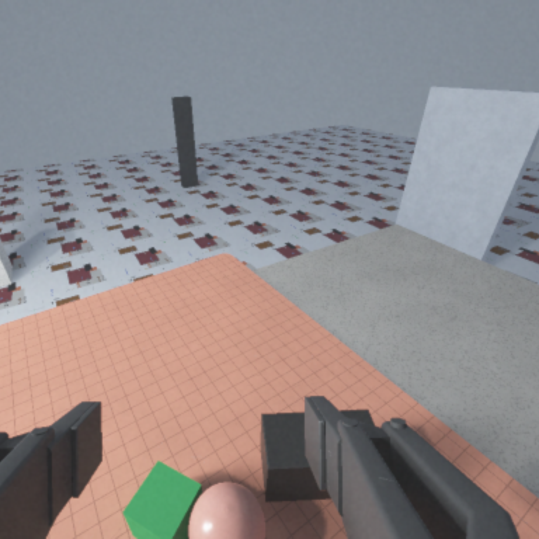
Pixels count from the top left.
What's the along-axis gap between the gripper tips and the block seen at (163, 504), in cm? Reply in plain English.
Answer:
The fingertips would draw level with the block seen at (163, 504) after a forward move of 5.7 cm.
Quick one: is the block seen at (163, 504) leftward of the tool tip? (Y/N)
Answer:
Y
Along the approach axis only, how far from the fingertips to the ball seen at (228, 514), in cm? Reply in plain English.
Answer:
Ignoring sideways offset, the ball seen at (228, 514) is ahead of the fingertips along the gripper's axis by 4.2 cm.
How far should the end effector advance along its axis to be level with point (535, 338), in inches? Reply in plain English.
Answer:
The fingertips would draw level with point (535, 338) after a forward move of 7.7 in.
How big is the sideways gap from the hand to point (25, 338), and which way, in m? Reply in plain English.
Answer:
Compared with the fingertips, point (25, 338) sits off to the side by 0.202 m to the left.
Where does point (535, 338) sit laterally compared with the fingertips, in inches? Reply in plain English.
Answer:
The horizontal offset in the image from the tool tip to point (535, 338) is 12.6 in to the right.
